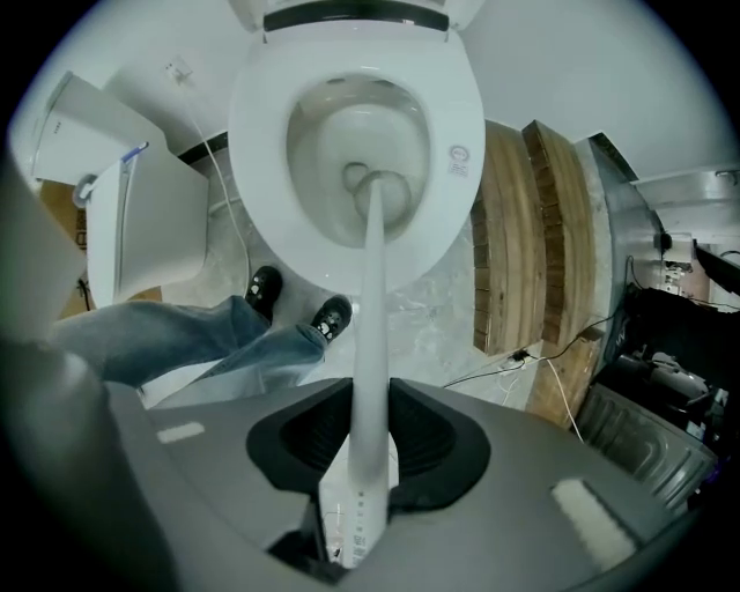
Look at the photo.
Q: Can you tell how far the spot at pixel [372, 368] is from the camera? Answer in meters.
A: approximately 0.109 meters
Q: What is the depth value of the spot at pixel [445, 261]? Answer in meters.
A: approximately 0.636 meters
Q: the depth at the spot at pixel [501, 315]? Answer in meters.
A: approximately 0.580 meters
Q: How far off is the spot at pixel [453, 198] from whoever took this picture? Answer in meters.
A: approximately 0.189 meters
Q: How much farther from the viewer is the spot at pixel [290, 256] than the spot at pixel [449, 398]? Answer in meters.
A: approximately 0.110 meters
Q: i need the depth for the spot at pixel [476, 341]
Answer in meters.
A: approximately 0.668 meters
